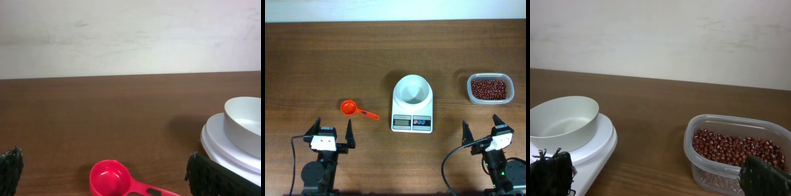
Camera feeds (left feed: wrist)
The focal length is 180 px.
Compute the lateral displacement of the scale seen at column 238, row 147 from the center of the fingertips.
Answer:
right 0.199 m
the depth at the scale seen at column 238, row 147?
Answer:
0.265 m
